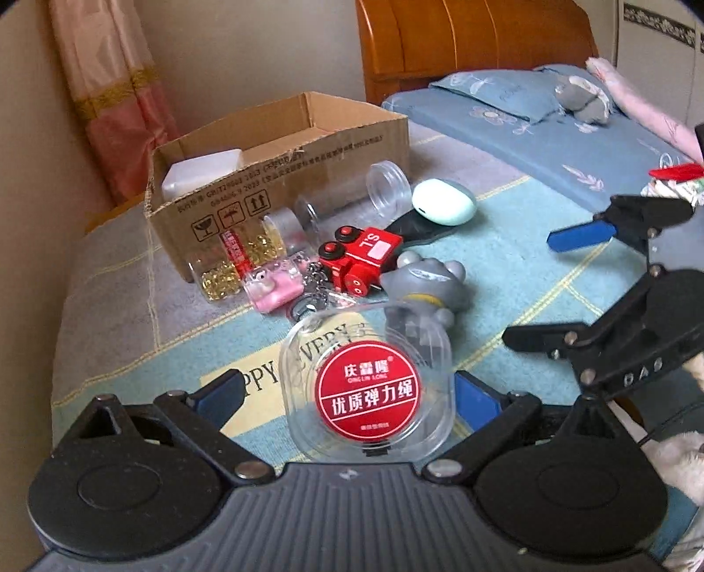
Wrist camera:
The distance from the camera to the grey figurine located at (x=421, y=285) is 18.6 cm.
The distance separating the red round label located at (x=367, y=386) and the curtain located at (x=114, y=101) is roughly 81.3 cm.
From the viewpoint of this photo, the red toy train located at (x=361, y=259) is 22.3 cm away.
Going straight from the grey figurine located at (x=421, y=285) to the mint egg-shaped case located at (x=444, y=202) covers 10.0 cm.
